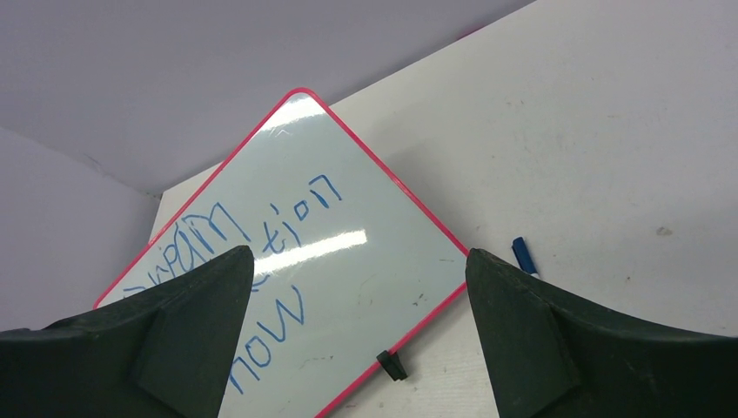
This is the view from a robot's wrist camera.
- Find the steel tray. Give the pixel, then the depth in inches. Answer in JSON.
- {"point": null, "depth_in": null}
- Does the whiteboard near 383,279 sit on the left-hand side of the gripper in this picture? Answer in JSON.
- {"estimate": false}
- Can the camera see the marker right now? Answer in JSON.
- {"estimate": true}
